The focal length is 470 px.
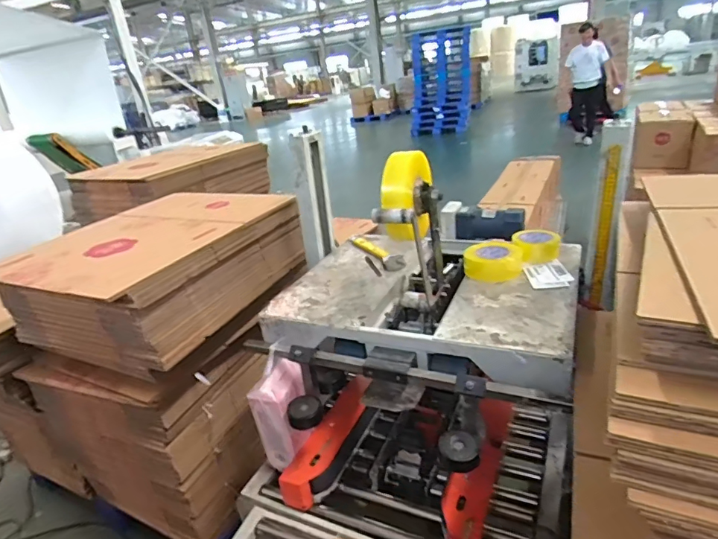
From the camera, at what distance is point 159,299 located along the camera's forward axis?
3.341 feet

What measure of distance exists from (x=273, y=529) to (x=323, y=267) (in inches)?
25.17

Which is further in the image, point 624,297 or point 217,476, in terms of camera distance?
point 217,476

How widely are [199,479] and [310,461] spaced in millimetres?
436

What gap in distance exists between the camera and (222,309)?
3.953 feet

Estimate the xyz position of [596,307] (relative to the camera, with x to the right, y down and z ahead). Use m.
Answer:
(0.548, 0.087, 1.071)

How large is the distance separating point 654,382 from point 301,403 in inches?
26.81

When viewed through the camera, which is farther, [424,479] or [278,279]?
[278,279]

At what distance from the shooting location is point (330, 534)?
100.0 cm

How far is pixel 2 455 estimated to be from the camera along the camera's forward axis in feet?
6.652

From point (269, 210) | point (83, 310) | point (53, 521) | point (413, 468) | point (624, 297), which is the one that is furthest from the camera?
point (53, 521)

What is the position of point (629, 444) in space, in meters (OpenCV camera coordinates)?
(0.276, 0.178, 0.475)

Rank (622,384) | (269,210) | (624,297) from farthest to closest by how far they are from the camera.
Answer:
(269,210)
(624,297)
(622,384)

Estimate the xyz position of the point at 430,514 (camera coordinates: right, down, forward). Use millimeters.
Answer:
(161, 548, 1040)

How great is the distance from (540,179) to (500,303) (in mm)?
1565

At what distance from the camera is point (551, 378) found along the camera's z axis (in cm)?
83.4

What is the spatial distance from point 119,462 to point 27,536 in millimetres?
672

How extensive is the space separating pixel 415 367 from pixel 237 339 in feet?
1.941

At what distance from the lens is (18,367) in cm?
127.1

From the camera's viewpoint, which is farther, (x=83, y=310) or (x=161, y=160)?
(x=161, y=160)

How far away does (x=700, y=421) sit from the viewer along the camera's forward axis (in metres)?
0.461

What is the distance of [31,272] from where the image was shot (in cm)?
106.7

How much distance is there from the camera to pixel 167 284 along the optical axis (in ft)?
3.393
